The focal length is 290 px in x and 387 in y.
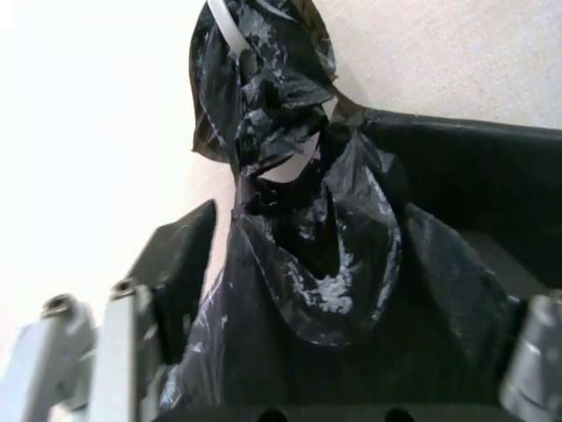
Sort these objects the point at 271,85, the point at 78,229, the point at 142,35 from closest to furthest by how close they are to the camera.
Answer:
the point at 271,85, the point at 142,35, the point at 78,229

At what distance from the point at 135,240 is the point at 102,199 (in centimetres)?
4.0

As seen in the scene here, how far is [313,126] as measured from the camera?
121 mm

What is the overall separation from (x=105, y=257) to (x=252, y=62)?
0.633 feet

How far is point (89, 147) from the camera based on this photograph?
224 millimetres

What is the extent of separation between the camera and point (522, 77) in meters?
0.11

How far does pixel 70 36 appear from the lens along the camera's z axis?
8.29 inches

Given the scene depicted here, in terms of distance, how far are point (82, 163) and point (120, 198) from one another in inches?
1.75

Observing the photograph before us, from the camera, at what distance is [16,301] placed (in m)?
0.32

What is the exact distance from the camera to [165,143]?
0.19 meters

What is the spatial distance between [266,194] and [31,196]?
0.869 feet

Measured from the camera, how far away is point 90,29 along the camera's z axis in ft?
0.66

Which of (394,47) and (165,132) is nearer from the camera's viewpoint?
(394,47)

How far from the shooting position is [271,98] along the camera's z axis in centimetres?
11.8

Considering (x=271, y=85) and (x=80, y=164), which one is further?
(x=80, y=164)

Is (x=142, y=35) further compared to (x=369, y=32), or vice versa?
(x=142, y=35)

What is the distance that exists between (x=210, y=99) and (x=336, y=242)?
7.5 cm

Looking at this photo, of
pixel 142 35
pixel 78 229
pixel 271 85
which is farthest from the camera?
pixel 78 229

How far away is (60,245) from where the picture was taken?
0.864ft

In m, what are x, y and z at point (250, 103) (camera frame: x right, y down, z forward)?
(-0.011, -0.035, 0.122)

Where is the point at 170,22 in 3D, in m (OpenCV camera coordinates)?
(-0.065, -0.087, 0.173)

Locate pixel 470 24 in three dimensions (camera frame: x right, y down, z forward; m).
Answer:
(0.079, -0.057, 0.114)

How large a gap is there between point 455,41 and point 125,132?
0.672ft
